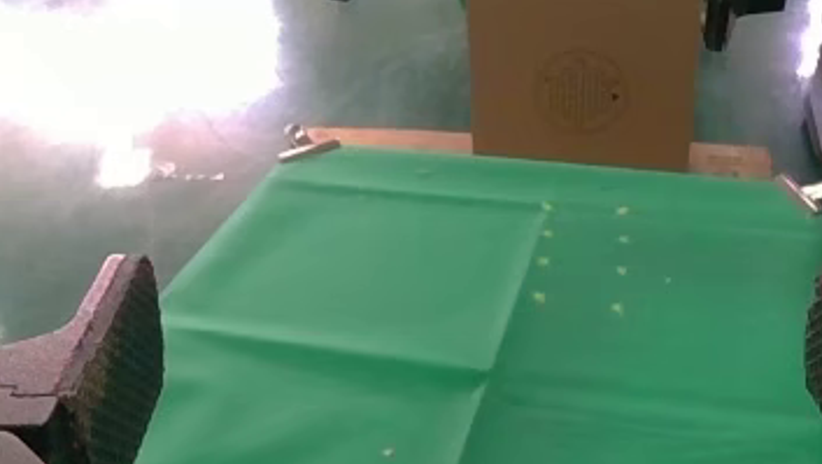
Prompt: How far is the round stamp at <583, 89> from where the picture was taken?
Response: That's 165.1 cm.

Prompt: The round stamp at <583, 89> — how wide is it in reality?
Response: Around 13.9 cm, I'd say.

